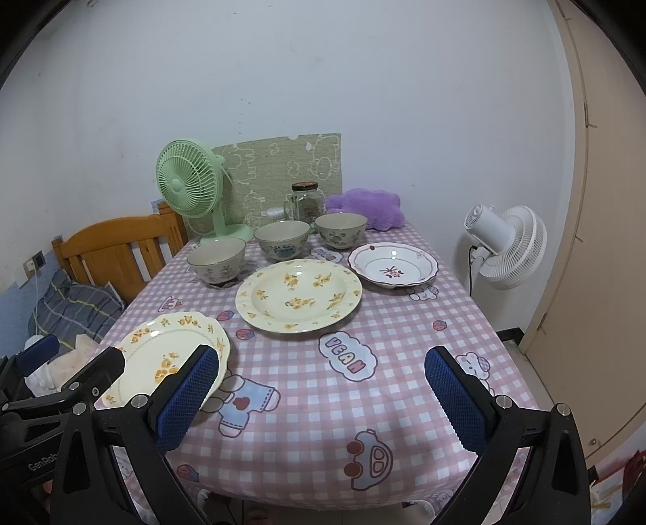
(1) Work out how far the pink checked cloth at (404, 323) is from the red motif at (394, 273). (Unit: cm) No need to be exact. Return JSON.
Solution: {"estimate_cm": 14}
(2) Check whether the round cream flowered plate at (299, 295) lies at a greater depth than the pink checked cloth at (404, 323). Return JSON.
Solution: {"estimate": true}
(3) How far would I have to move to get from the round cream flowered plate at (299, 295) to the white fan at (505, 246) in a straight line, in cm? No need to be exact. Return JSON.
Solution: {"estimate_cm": 63}
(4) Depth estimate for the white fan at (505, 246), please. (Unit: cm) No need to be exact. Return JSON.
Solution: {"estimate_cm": 60}
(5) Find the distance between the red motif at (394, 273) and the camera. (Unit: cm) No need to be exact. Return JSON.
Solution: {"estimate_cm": 48}
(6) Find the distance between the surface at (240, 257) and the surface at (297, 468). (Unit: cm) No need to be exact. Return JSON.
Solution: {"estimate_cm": 38}
